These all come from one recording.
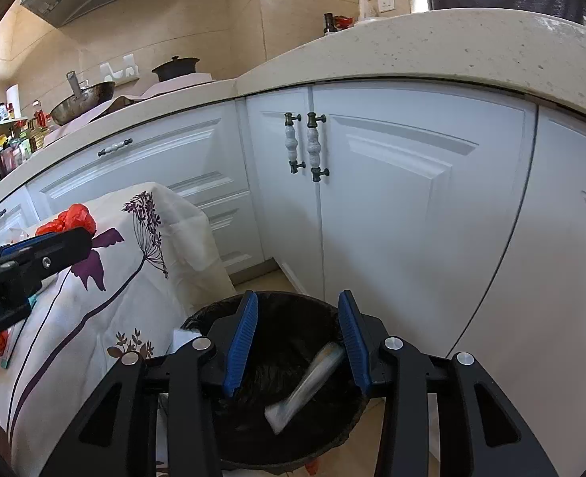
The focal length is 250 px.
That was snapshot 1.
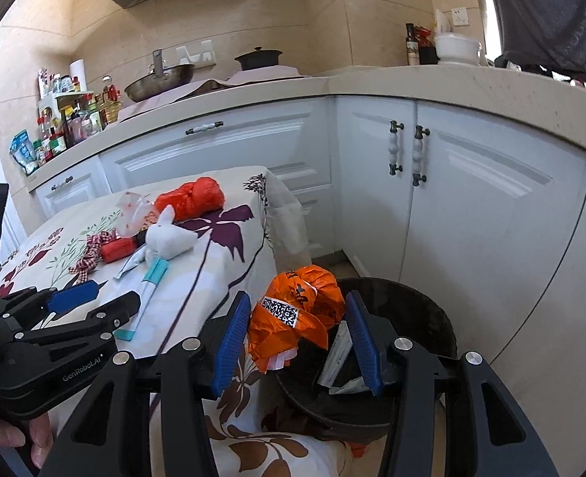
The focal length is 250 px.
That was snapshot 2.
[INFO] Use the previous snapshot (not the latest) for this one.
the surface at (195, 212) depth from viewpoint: 514 millimeters
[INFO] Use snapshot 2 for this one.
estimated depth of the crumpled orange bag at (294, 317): 105 millimeters
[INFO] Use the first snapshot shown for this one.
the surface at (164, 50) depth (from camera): 817 millimeters
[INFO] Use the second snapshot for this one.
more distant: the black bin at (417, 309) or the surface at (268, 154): The surface at (268, 154)
